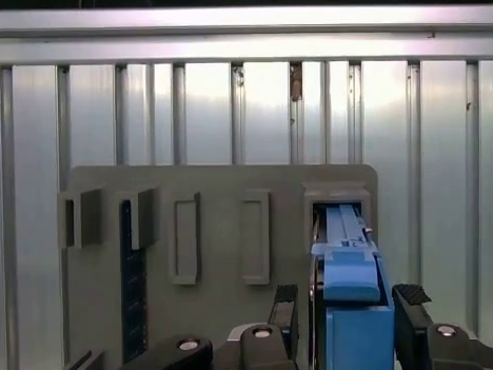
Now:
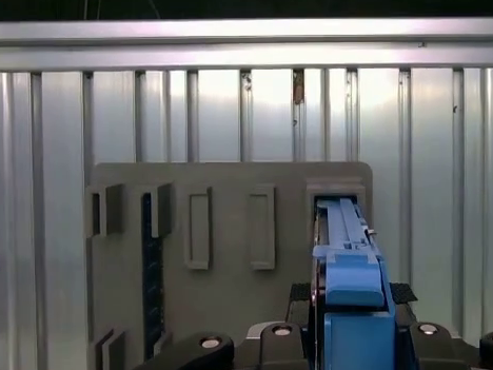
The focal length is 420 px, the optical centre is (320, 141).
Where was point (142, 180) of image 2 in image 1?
[123, 185]
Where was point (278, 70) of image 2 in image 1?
[273, 63]
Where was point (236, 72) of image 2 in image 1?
[227, 65]
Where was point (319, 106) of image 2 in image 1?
[319, 104]
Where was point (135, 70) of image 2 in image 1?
[115, 63]
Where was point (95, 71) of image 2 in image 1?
[71, 64]
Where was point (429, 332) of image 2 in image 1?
on the gripper
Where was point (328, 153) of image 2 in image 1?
[328, 155]
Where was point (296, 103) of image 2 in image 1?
[293, 100]
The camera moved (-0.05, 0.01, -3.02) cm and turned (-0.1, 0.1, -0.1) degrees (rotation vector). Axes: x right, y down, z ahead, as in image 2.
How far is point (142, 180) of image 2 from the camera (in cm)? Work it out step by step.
Same point in image 1: (123, 185)
Lens distortion: small
Without the rotation = (123, 185) rotated by (0.1, -0.1, 0.1) degrees = (122, 184)
Disparity in x = 122 − 142 = -20 px
Pixels from centre = 122 − 320 = -198 px
Depth = (focal length × move right − pixels from centre × move ahead) ÷ disparity = (420 × (-0.05) − (-198) × (-3.02)) ÷ (-20) = (-21 − 597.96) ÷ (-20) = -618.96 ÷ (-20) = 30.9 cm
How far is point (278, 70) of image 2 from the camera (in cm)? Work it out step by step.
Same point in image 1: (273, 63)
Lens distortion: small
Without the rotation = (273, 63) rotated by (0.1, -0.1, 0.1) degrees = (272, 62)
Disparity in y = 62 − 70 = -8 px, too small to triangulate
Depth by eye ≈ 31.5 cm
